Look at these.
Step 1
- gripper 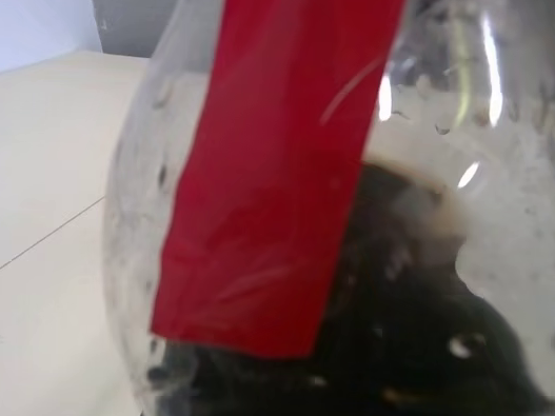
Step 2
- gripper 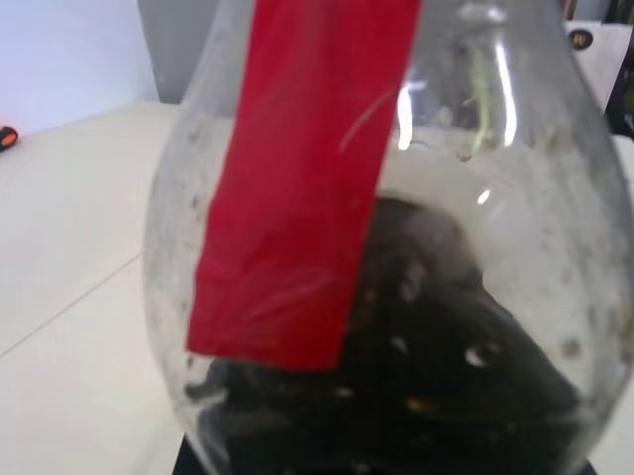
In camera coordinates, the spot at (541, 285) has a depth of 5.3in.
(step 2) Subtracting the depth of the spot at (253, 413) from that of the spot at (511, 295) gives 2.3in.
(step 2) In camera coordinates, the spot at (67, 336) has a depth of 9.8in.
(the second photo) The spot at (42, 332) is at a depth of 9.9in.
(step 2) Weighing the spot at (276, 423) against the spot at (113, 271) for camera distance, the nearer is the spot at (276, 423).
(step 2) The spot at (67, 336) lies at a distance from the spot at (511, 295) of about 10.2in.
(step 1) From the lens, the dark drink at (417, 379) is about 3.1in away.
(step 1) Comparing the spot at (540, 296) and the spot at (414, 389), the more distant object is the spot at (540, 296).
